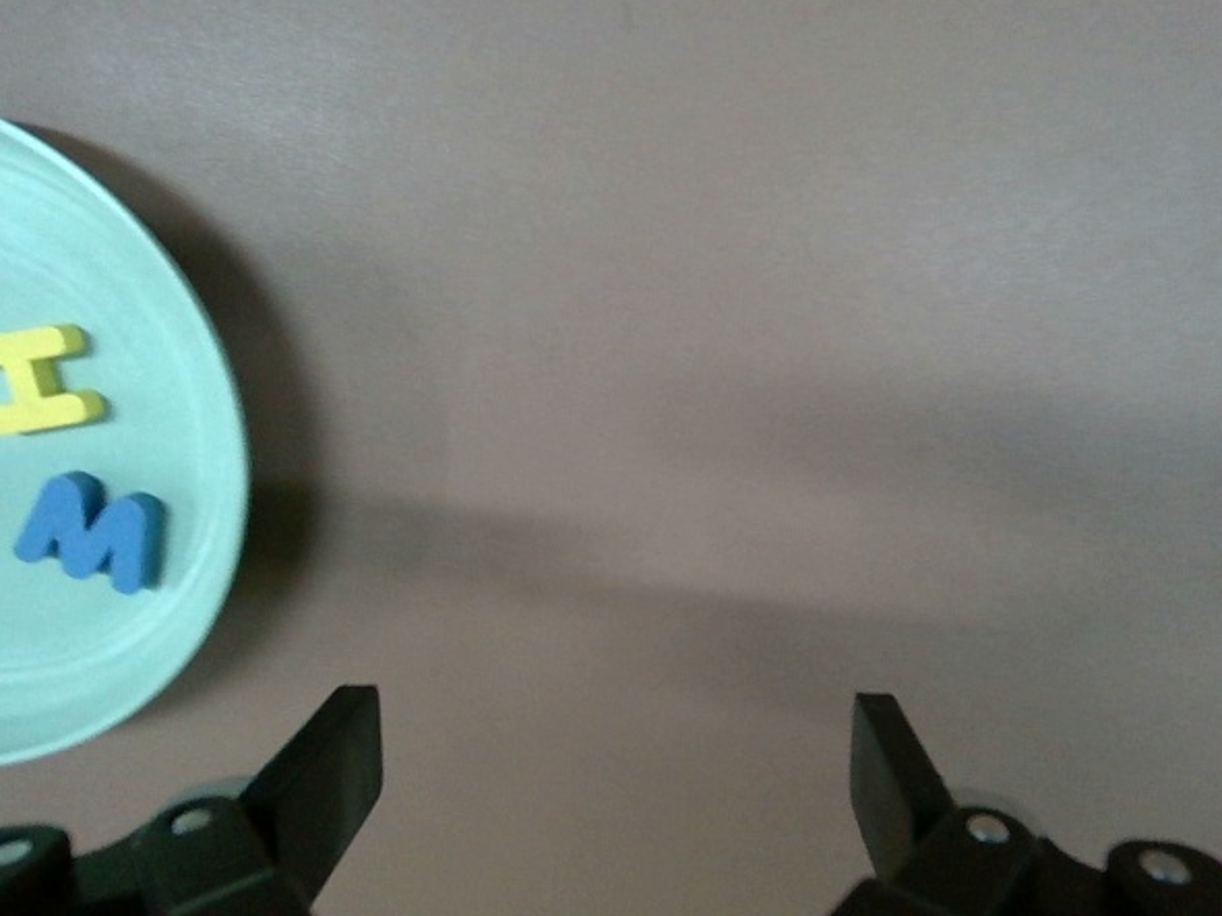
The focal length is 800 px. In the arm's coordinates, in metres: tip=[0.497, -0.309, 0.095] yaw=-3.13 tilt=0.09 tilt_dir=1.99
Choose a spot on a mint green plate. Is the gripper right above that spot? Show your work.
Mint green plate: at (89, 652)
Where the gripper would land: (626, 564)
Gap right in the image ≈ -0.173 m
Gap up in the image ≈ -0.022 m
Image right, in the arm's axes = (cos(yaw), sin(yaw)) = (cos(-3.13), sin(-3.13)) = (-1.000, -0.012)
Image up, in the arm's axes = (-sin(yaw), cos(yaw)) = (0.012, -1.000)
Move = gap right · image right + gap up · image up = -0.173 · (-1.000, -0.012) + (-0.022) · (0.012, -1.000) = (0.173, 0.024) m
New position = tip + move = (0.497, -0.309) + (0.173, 0.024) = (0.670, -0.285) m
Length of the move = √(0.173² + 0.024²) = 0.175 m
Lined up (within 0.02 m)? 0.175 ≥ 0.02, so no
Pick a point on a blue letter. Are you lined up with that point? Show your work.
Blue letter: at (94, 538)
Where the gripper would land: (626, 564)
Gap right in the image ≈ -0.164 m
Gap up in the image ≈ 0.017 m
Image right, in the arm's axes = (cos(yaw), sin(yaw)) = (cos(-3.13), sin(-3.13)) = (-1.000, -0.012)
Image up, in the arm's axes = (-sin(yaw), cos(yaw)) = (0.012, -1.000)
Move = gap right · image right + gap up · image up = -0.164 · (-1.000, -0.012) + 0.017 · (0.012, -1.000) = (0.164, -0.015) m
New position = tip + move = (0.497, -0.309) + (0.164, -0.015) = (0.661, -0.324) m
Length of the move = √(0.164² + (-0.015)²) = 0.165 m
Lined up (within 0.02 m)? 0.165 ≥ 0.02, so no
